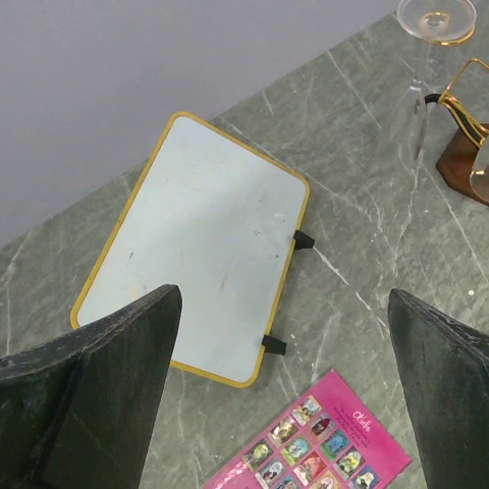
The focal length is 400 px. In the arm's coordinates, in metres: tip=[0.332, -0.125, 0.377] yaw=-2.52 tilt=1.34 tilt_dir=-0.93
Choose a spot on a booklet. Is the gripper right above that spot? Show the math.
Booklet: at (327, 443)
Where the gripper would land: (316, 402)
Error right in the picture ≈ 0.012 m
Error up in the picture ≈ -0.044 m
Picture right, in the arm's axes = (cos(yaw), sin(yaw)) = (cos(-2.52), sin(-2.52)) = (-0.813, -0.582)
Picture up, in the arm's axes = (-sin(yaw), cos(yaw)) = (0.582, -0.813)
Move = error right × picture right + error up × picture up = 0.012 × (-0.813, -0.582) + (-0.044) × (0.582, -0.813) = (-0.035, 0.029) m
Goal = tip + move = (0.332, -0.125) + (-0.035, 0.029) = (0.297, -0.096) m
Distance to move = √((-0.035)² + 0.029²) = 0.045 m
Lined up (within 0.02 m)? 0.045 ≥ 0.02, so no
